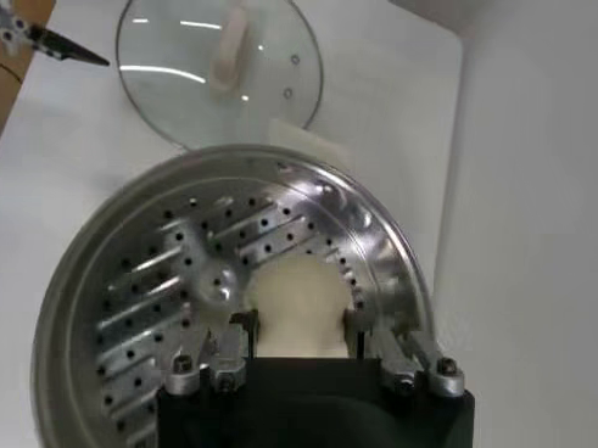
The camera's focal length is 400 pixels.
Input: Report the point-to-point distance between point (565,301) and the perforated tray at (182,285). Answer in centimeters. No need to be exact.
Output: 38 centimetres
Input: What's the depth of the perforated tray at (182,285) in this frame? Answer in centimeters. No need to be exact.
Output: 33 centimetres
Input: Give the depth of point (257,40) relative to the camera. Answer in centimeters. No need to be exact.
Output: 56 centimetres
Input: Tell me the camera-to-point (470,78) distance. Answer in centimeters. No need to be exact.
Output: 67 centimetres
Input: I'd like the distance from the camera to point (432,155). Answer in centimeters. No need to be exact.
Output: 63 centimetres
